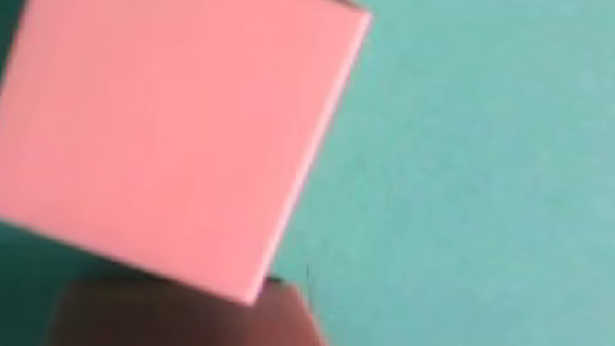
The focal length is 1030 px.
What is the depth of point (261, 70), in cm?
9.3
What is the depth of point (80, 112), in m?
0.094
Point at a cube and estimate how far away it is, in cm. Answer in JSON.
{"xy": [175, 66], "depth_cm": 9.3}
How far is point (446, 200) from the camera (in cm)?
12.8
